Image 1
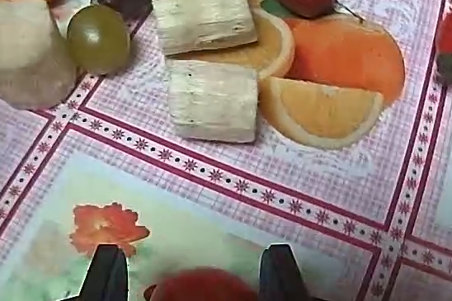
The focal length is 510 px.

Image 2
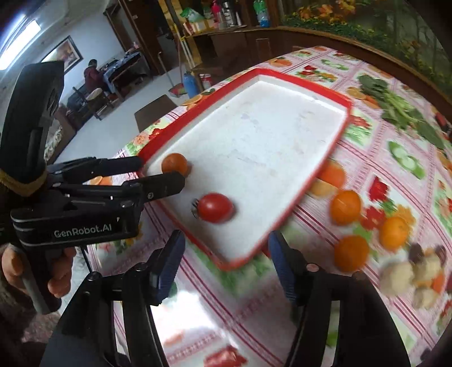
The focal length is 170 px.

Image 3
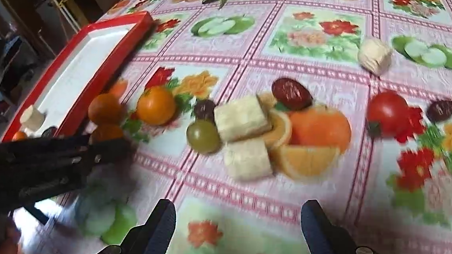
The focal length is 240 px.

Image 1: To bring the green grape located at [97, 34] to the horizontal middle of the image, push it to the right.
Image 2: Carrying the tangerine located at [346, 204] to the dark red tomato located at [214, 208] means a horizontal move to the left in the frame.
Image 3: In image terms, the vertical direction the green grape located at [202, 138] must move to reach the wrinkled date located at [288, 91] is up.
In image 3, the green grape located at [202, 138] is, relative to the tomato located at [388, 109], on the left.
